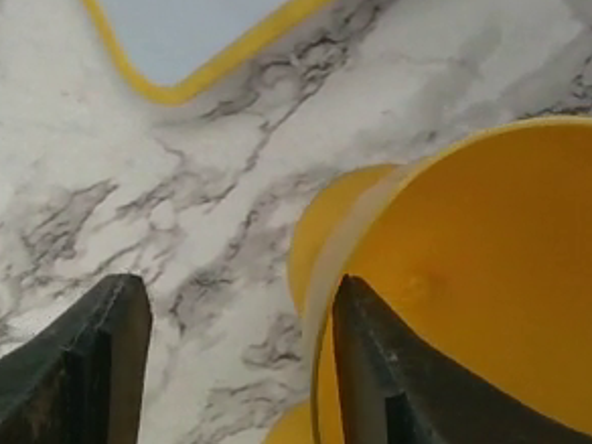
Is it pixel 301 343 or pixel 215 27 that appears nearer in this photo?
pixel 215 27

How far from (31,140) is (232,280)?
3.47 inches

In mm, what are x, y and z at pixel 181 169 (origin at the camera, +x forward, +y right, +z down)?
(287, -42, -19)

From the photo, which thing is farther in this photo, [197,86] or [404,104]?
[404,104]

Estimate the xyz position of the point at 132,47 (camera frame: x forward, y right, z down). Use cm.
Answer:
(24.8, -5.2, -5.5)

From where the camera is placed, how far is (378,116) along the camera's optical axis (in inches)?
11.47

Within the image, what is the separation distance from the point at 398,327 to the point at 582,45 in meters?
0.22

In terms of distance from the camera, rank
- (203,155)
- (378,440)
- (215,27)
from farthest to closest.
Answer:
(203,155)
(215,27)
(378,440)

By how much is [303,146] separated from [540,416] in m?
0.21

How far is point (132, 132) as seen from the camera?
285 mm

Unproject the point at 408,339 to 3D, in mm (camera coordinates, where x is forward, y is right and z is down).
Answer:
(108, 15, 16)

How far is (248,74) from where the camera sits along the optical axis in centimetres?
28.7

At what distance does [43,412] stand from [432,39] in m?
0.24

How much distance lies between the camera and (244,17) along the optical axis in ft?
0.69

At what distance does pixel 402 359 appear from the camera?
100 millimetres

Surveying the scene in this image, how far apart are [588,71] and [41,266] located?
0.21 m

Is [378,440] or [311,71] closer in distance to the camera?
[378,440]

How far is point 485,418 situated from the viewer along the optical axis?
82 millimetres

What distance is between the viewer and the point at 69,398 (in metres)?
0.09

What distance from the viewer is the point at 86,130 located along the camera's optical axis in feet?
0.93

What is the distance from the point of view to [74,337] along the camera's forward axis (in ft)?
0.36

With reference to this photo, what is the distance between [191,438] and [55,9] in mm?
164

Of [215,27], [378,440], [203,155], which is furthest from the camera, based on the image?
[203,155]
